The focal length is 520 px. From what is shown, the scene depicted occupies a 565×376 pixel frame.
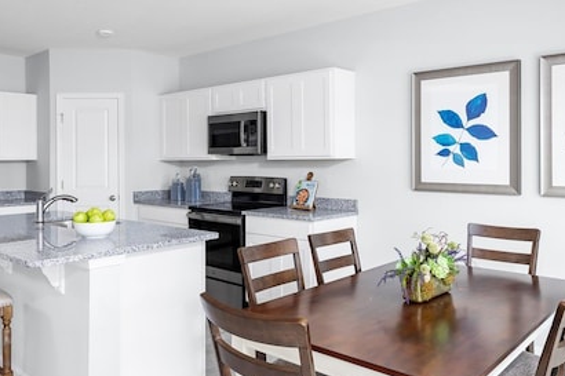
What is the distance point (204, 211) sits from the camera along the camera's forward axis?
15.6 ft

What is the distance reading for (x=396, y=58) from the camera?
13.6 feet

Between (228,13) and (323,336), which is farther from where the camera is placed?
(228,13)

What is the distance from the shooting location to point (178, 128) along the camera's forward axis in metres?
5.54

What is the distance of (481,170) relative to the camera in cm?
368

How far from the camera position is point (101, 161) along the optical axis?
5.55 metres

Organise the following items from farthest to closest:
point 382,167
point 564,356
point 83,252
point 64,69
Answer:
point 64,69 > point 382,167 > point 83,252 > point 564,356

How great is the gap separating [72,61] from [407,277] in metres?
4.65

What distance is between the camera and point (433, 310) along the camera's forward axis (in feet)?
6.45

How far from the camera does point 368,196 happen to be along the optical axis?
4309mm

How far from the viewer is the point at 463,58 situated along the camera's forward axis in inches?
149

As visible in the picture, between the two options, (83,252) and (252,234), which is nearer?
(83,252)

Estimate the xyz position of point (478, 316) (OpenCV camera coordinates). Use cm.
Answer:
(71, 47, 190)

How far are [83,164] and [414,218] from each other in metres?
3.50

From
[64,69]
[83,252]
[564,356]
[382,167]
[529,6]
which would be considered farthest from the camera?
[64,69]

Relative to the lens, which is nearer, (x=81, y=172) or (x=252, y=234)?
(x=252, y=234)

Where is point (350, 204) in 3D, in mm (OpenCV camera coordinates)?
(567, 142, 4409)

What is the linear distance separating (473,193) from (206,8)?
245cm

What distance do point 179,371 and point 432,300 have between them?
5.08ft

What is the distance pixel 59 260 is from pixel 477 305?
1741mm

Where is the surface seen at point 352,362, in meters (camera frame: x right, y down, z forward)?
(0.20, 0.50, 1.48)

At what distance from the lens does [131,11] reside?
424cm

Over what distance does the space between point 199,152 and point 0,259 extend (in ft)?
9.84
